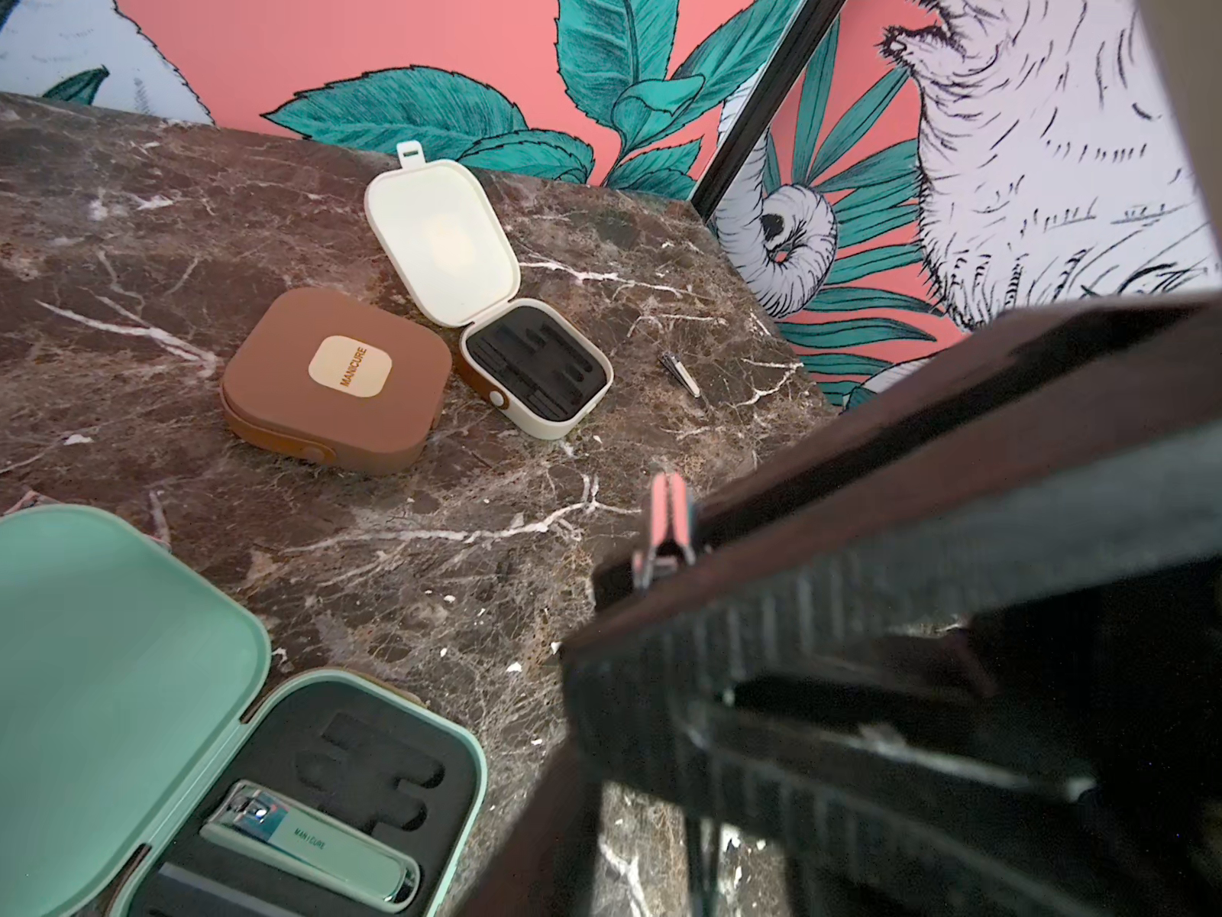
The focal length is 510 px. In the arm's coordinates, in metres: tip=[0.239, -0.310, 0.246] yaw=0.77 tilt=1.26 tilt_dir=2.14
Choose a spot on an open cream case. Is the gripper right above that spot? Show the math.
Open cream case: pixel (532, 380)
Where the gripper would land: (427, 862)
Gap right in the image ~ -0.016 m (as if seen from straight overhead; perspective puts the point's pixel right of the landing spot)
Gap up in the image ~ 0.289 m
Image right, in the arm's axes = (cos(yaw), sin(yaw)) = (cos(0.77), sin(0.77)) = (0.718, 0.696)
Image up, in the arm's axes = (-sin(yaw), cos(yaw)) = (-0.696, 0.718)
Move = gap right * image right + gap up * image up = -0.016 * (0.718, 0.696) + 0.289 * (-0.696, 0.718) = (-0.213, 0.196) m
Goal = tip + move = (0.239, -0.310) + (-0.213, 0.196) = (0.026, -0.114) m
Length of the move = sqrt((-0.213)**2 + 0.196**2) = 0.289 m
Lined up (within 0.02 m)? 0.289 >= 0.02, so no
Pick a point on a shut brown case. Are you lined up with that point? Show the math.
Shut brown case: pixel (335, 380)
Where the gripper would land: (427, 862)
Gap right in the image ~ -0.128 m
Gap up in the image ~ 0.211 m
Image right, in the arm's axes = (cos(yaw), sin(yaw)) = (cos(0.77), sin(0.77)) = (0.718, 0.696)
Image up, in the arm's axes = (-sin(yaw), cos(yaw)) = (-0.696, 0.718)
Move = gap right * image right + gap up * image up = -0.128 * (0.718, 0.696) + 0.211 * (-0.696, 0.718) = (-0.239, 0.062) m
Goal = tip + move = (0.239, -0.310) + (-0.239, 0.062) = (0.000, -0.248) m
Length of the move = sqrt((-0.239)**2 + 0.062**2) = 0.247 m
Lined up (within 0.02 m)? 0.247 >= 0.02, so no
